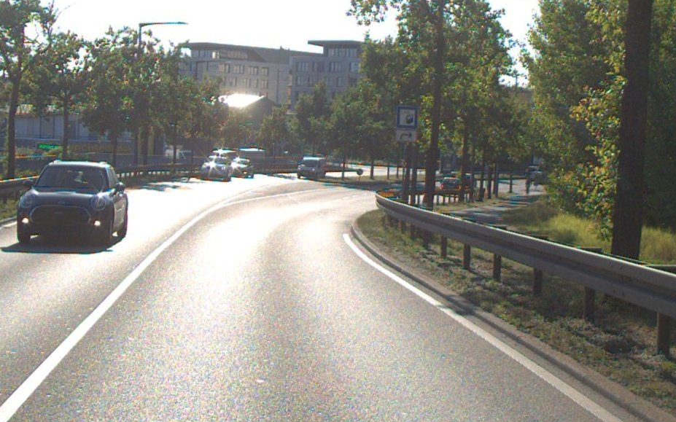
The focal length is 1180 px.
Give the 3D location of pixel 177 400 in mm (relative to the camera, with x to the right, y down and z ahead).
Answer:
(-1044, 1177, 7692)

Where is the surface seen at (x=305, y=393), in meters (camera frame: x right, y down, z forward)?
(-0.22, 1.17, 7.95)

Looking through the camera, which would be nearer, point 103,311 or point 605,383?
point 605,383

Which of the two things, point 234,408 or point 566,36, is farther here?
point 566,36

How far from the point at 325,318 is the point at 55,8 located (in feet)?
90.5

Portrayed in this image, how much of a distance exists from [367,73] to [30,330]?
2607 cm

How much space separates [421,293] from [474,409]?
680 centimetres

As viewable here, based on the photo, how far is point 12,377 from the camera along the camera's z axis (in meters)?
8.30

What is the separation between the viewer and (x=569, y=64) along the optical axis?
33.8m

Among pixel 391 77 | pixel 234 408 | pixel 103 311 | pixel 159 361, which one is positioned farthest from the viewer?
pixel 391 77

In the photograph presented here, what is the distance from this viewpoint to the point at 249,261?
18489 mm

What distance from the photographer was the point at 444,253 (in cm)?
1950

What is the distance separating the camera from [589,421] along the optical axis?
286 inches

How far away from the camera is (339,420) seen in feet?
23.2

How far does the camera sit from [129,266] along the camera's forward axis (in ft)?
55.9

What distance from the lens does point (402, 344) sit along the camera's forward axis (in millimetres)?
10252

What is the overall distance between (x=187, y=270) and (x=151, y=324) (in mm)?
5579

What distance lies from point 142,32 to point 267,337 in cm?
6549

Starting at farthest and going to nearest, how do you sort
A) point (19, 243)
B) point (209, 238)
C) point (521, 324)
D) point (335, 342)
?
point (209, 238), point (19, 243), point (521, 324), point (335, 342)

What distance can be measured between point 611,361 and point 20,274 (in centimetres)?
886

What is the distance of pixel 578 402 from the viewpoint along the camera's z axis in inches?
308

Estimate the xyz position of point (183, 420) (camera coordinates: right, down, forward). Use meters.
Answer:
(-0.92, 1.19, 7.04)

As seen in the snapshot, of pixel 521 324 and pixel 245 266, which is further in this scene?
pixel 245 266
